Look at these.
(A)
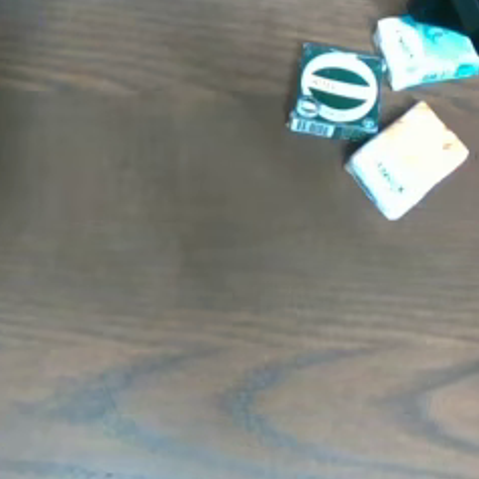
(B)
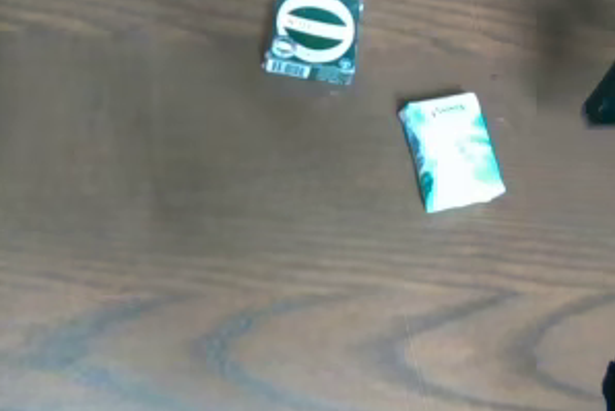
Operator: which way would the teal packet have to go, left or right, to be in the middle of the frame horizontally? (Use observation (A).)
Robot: left
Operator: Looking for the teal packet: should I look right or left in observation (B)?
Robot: right
